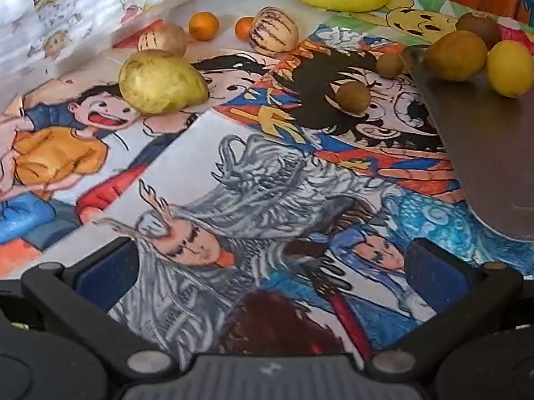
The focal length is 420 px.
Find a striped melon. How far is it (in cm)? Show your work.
Pixel: (274, 23)
Edges: (251, 23), (299, 38)
Span in the image = sqrt((299 - 251)^2 + (38 - 23)^2) = 50 px
True span ≈ 5.1 cm
Depth = focal length * true span / span in the image = 420 * 5.1 / 50 = 42.8 cm
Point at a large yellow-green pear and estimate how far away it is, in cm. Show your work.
Pixel: (163, 81)
Edges: (120, 92), (197, 69)
Span in the image = sqrt((197 - 120)^2 + (92 - 69)^2) = 80 px
True span ≈ 6.3 cm
Depth = focal length * true span / span in the image = 420 * 6.3 / 80 = 33.1 cm
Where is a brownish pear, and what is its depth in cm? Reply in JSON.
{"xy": [458, 56], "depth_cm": 38.8}
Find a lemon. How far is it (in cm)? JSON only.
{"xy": [511, 66], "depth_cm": 36.2}
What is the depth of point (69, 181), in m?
0.257
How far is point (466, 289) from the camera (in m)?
0.090
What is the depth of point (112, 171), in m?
0.269
